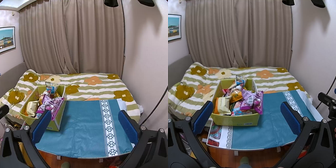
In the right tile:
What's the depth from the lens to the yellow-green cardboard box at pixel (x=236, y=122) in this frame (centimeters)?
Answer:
35.5 cm
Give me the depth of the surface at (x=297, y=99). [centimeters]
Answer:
55.6 cm
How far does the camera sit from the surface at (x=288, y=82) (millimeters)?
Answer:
1081 mm
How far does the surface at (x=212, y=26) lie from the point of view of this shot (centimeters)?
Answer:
104.0 cm
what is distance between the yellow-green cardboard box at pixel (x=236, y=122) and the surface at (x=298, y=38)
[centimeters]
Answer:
151.3 cm
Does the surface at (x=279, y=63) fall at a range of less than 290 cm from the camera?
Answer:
Yes
